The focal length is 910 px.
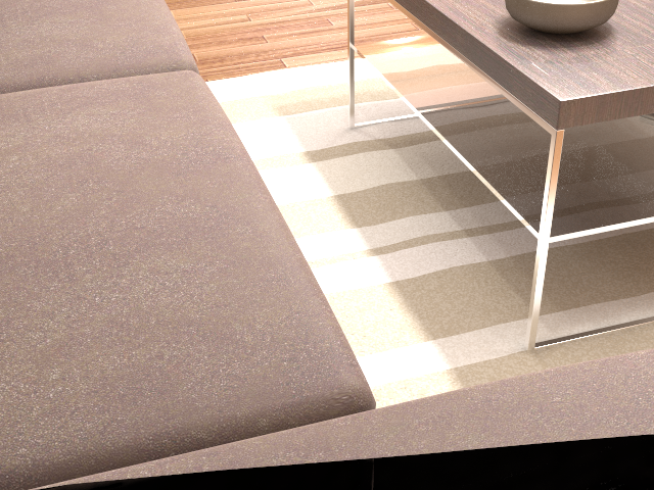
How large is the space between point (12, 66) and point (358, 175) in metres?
1.04

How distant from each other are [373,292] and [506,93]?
21.8 inches

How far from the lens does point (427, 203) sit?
2356 millimetres

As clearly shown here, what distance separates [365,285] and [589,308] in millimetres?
485

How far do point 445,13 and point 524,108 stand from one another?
1.22 feet

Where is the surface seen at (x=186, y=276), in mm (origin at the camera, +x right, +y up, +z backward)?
(-175, -39, -1123)

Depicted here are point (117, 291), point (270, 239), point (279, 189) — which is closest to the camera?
point (117, 291)

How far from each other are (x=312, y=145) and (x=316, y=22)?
1064 millimetres

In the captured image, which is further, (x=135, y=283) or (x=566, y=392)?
(x=135, y=283)

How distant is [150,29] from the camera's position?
1919 millimetres

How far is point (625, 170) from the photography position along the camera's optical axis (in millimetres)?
1936

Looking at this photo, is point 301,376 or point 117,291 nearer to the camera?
point 301,376

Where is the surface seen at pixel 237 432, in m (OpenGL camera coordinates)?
(-0.09, -0.19, -0.94)

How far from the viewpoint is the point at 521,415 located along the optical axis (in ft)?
3.01

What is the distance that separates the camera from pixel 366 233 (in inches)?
88.3

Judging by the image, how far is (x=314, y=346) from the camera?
40.4 inches

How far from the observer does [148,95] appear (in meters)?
1.61

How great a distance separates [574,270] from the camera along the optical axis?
2093 mm

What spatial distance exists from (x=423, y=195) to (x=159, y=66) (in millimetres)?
883

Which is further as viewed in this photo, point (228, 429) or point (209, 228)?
point (209, 228)

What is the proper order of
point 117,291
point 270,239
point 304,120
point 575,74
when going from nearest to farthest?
point 117,291
point 270,239
point 575,74
point 304,120

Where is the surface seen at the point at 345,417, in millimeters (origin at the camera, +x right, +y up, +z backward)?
(19, -178, -939)

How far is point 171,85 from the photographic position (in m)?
1.66
